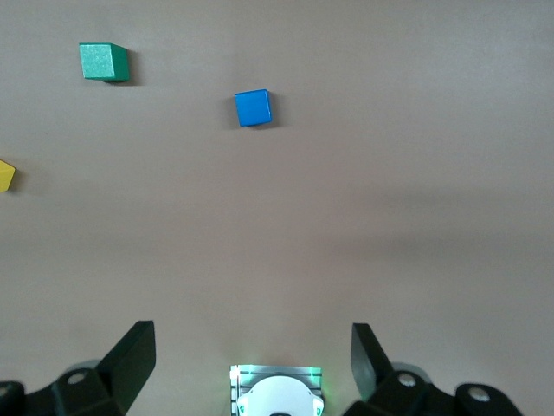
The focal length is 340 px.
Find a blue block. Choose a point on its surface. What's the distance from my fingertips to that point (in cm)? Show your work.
Where the fingertips would meet: pixel (257, 331), depth: about 16.4 cm
Blue block: pixel (253, 103), depth: about 50.1 cm
Ahead = object depth - fingertip depth = 50.1 - 16.4 = 33.7 cm
Right of the fingertips: about -2.8 cm
Down from the fingertips: about -21.8 cm
Total distance = sqrt(ahead^2 + right^2 + down^2) = sqrt(33.7^2 + (-2.8)^2 + (-21.8)^2) = 40.2 cm
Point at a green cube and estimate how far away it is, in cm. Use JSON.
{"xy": [105, 62], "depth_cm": 49.3}
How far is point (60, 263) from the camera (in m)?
0.646
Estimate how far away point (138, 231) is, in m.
0.625
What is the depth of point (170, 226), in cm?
62.1
